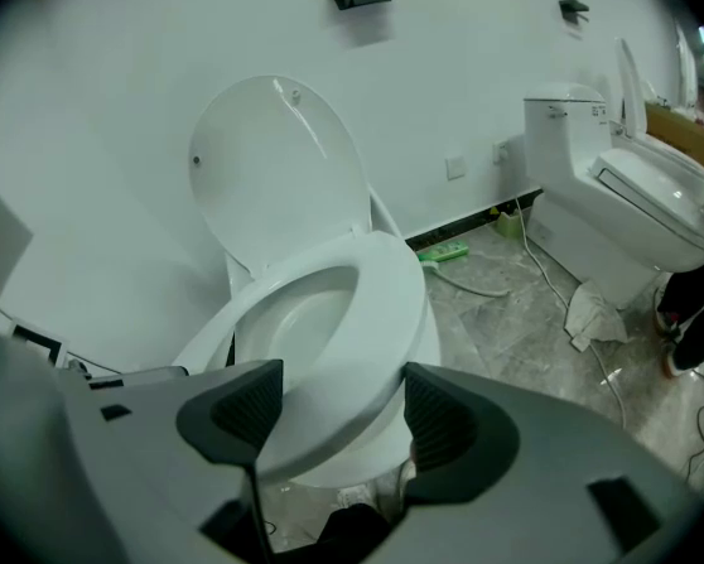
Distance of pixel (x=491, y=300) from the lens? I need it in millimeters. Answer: Roughly 622mm.
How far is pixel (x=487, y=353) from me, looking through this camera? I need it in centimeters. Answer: Close to 52.2cm.
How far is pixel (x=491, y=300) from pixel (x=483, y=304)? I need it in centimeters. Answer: roughly 3.4cm
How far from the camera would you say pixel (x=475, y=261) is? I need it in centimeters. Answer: About 75.6cm from the camera.
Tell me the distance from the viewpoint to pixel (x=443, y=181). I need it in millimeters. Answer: It's about 688mm away.
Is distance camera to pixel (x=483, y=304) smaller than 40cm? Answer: no
